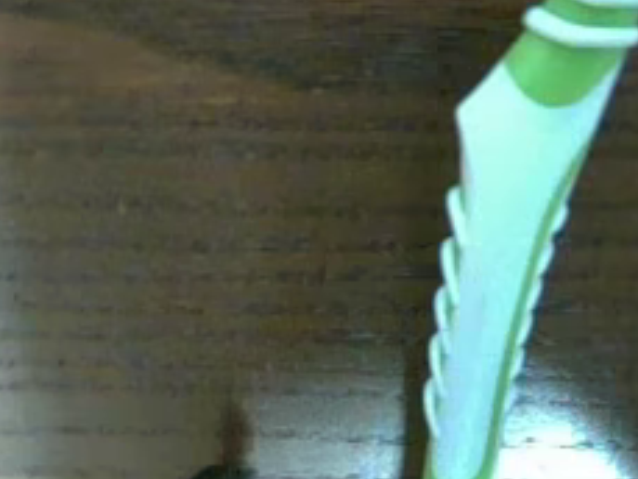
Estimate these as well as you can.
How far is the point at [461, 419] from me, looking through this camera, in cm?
Its depth is about 8.2 cm.

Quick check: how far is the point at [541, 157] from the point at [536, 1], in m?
Estimated: 0.016 m.

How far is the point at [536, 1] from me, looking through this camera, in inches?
3.1 in from the camera.

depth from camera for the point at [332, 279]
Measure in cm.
It's about 9.0 cm away.

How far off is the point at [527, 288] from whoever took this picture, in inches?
Roughly 3.0 in from the viewpoint.

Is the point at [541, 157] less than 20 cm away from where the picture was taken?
yep

